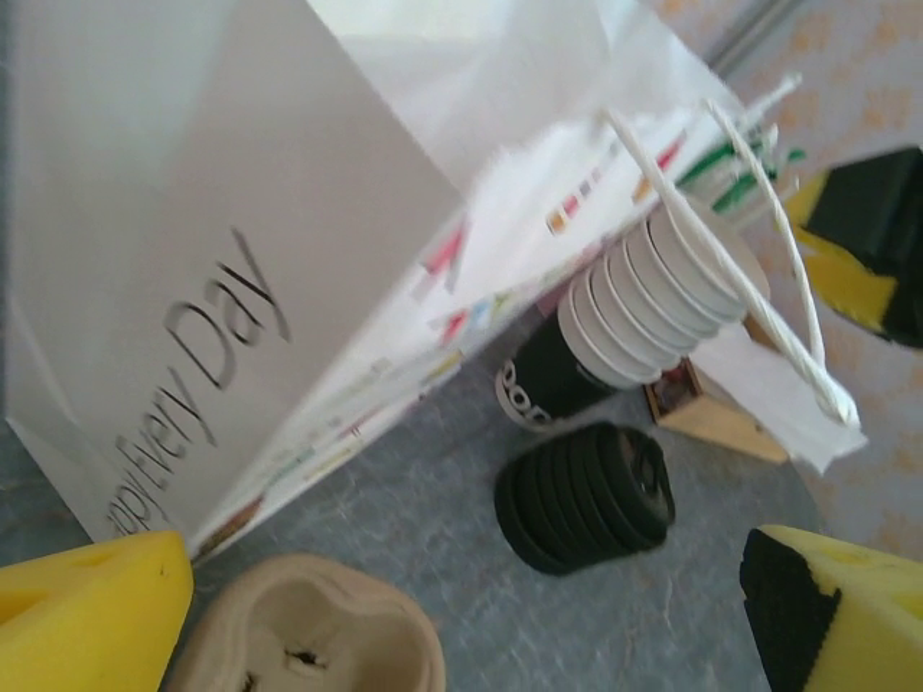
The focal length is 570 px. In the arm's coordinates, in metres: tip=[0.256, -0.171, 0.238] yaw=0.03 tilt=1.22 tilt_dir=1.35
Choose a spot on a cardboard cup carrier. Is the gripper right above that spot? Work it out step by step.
Cardboard cup carrier: pixel (318, 635)
Where the gripper would land: below the picture
Error right in the picture: about 0.046 m
Error up in the picture: about 0.030 m
Picture right, in the arm's axes = (cos(yaw), sin(yaw)) = (cos(0.03), sin(0.03)) = (1.000, 0.030)
Picture up, in the arm's axes = (-sin(yaw), cos(yaw)) = (-0.030, 1.000)
Move = error right * picture right + error up * picture up = 0.046 * (1.000, 0.030) + 0.030 * (-0.030, 1.000) = (0.045, 0.031) m
New position = tip + move = (0.256, -0.171) + (0.045, 0.031) = (0.301, -0.140) m
Distance to move = sqrt(0.045^2 + 0.031^2) = 0.055 m
Lined up (within 0.02 m)? 0.055 >= 0.02, so no
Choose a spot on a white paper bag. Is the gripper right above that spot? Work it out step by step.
White paper bag: pixel (215, 216)
Where the gripper would land: below the picture
Error right in the picture: about -0.053 m
Error up in the picture: about 0.054 m
Picture right, in the arm's axes = (cos(yaw), sin(yaw)) = (cos(0.03), sin(0.03)) = (1.000, 0.030)
Picture up, in the arm's axes = (-sin(yaw), cos(yaw)) = (-0.030, 1.000)
Move = error right * picture right + error up * picture up = -0.053 * (1.000, 0.030) + 0.054 * (-0.030, 1.000) = (-0.055, 0.052) m
New position = tip + move = (0.256, -0.171) + (-0.055, 0.052) = (0.201, -0.119) m
Distance to move = sqrt((-0.055)^2 + 0.052^2) = 0.076 m
Lined up (within 0.02 m)? 0.076 >= 0.02, so no
